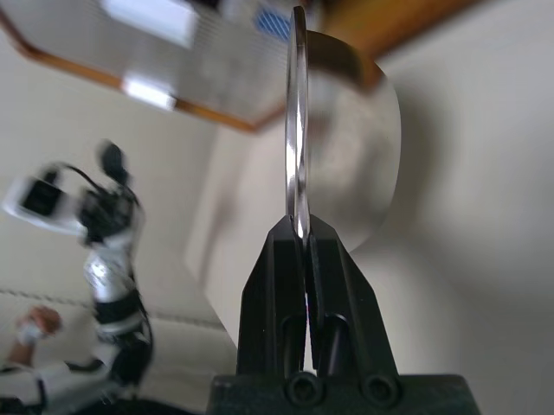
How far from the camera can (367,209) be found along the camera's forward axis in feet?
0.466

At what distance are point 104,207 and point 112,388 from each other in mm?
254

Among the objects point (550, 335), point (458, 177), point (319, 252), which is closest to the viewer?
point (319, 252)

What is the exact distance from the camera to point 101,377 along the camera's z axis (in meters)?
0.451

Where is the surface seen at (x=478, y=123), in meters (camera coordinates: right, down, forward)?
(0.097, -0.039, 0.159)

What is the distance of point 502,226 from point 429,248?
0.037 metres

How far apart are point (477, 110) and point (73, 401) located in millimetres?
528

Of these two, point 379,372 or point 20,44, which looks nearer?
point 379,372

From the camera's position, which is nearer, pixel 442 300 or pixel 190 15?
pixel 442 300

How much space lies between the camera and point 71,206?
0.398 m

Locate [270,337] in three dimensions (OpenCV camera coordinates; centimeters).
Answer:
(0.0, 2.6, 6.6)

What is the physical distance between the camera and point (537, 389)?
0.389ft

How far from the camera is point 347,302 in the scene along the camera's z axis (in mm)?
71

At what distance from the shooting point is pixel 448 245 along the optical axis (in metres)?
0.161

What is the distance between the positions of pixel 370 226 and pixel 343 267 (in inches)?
3.14

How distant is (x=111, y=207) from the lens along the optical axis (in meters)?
0.402

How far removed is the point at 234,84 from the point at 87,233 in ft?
0.806

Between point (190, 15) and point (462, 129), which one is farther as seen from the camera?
point (190, 15)

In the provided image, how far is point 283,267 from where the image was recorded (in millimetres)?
80

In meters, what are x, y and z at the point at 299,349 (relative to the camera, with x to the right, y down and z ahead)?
(0.006, 0.031, 0.072)

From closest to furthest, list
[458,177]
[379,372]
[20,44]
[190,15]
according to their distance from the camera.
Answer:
[379,372]
[458,177]
[190,15]
[20,44]

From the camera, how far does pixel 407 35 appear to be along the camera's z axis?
0.219 m

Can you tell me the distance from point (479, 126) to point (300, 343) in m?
0.141
